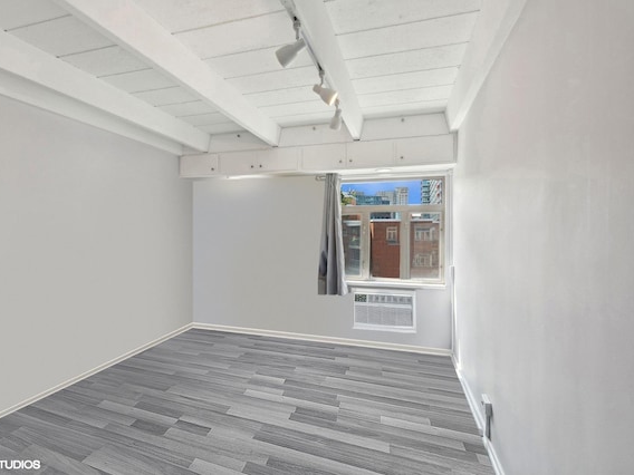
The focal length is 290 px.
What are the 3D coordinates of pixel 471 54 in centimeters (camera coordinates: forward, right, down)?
(183, 94, -112)

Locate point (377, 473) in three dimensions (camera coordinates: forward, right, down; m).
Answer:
(1.64, 0.33, 1.31)

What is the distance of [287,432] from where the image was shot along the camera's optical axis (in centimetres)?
195

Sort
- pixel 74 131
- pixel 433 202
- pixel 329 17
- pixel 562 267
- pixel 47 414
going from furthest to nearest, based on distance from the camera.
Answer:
pixel 433 202, pixel 74 131, pixel 47 414, pixel 329 17, pixel 562 267

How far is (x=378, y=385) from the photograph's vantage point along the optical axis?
102 inches

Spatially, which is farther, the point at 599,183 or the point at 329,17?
the point at 329,17

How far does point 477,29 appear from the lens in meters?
1.69

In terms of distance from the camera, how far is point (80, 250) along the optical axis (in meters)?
2.57

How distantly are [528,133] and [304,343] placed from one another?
9.91 ft

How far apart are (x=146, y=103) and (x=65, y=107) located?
621 millimetres

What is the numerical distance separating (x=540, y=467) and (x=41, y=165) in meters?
3.57

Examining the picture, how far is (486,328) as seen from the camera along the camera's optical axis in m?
1.90

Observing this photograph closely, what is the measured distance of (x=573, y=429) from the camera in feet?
3.06

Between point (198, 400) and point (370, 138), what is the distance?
291 centimetres

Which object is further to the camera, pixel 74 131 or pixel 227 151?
pixel 227 151

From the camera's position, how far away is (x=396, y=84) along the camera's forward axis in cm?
239

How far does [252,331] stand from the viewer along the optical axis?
12.5ft

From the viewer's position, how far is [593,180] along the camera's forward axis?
2.76 feet

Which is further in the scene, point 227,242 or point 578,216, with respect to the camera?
point 227,242

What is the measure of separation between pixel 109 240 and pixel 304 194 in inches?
84.2

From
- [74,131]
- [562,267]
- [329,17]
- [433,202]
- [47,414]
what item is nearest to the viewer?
[562,267]

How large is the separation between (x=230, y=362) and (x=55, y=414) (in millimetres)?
1369

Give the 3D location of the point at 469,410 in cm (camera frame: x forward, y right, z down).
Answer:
(222, 112, 129)
